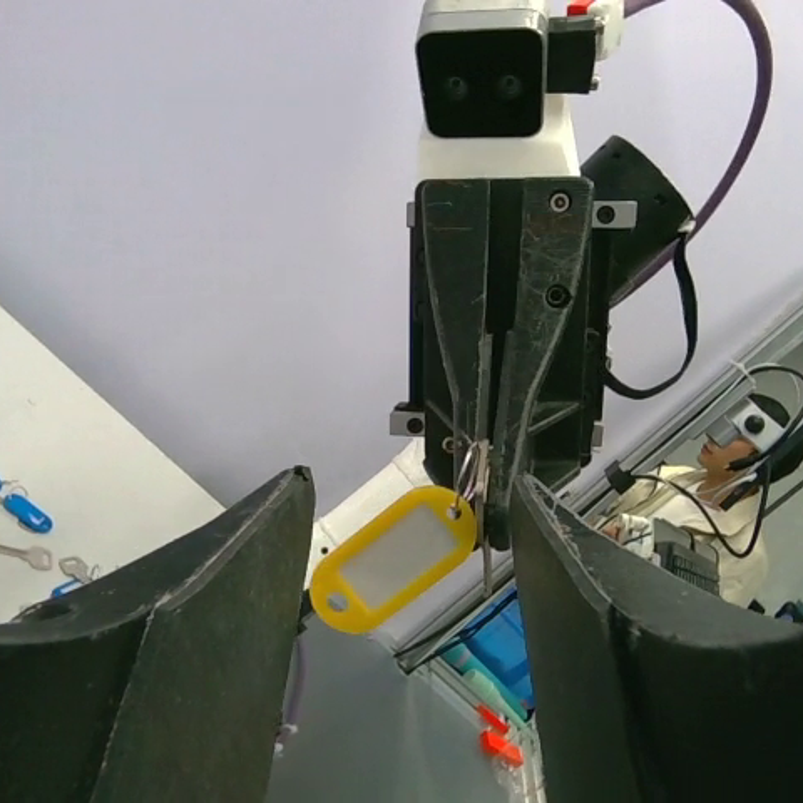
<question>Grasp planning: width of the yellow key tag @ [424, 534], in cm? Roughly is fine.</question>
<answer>2 centimeters</answer>
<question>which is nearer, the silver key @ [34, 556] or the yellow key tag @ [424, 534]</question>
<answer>The yellow key tag is nearer the lens.</answer>
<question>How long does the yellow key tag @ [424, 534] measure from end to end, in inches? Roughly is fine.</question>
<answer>Looks like 2 inches.</answer>
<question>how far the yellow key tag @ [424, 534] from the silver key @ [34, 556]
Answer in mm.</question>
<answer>I'd say 551 millimeters.</answer>
